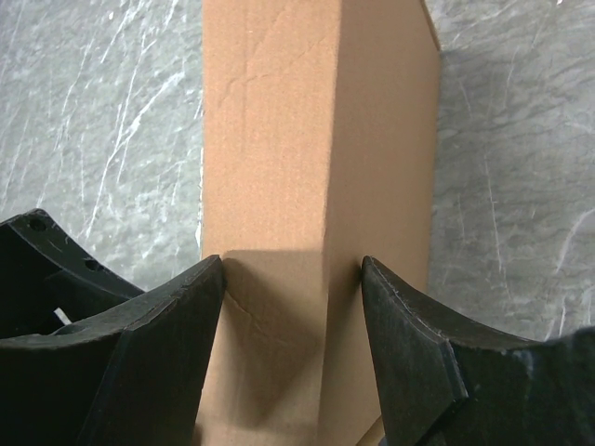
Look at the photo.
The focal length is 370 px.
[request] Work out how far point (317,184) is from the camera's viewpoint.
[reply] The depth is 13.2 centimetres.
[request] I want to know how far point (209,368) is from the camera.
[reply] Depth: 14.8 centimetres.
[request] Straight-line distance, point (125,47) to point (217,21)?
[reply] 43.6 centimetres or so.
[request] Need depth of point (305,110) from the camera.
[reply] I'd say 13.3 centimetres.
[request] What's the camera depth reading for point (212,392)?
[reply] Maybe 14.6 centimetres.
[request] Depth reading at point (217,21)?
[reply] 14.3 centimetres from the camera.
